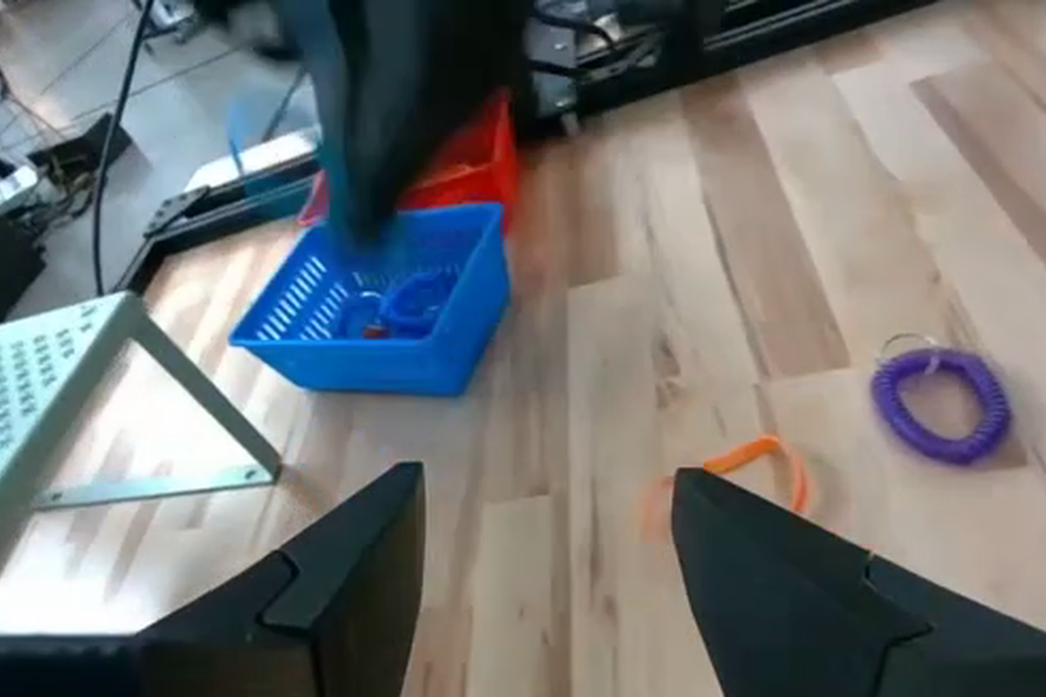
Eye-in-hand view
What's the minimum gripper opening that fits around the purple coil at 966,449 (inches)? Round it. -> Approx. 2 in
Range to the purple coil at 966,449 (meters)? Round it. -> Approx. 0.26 m
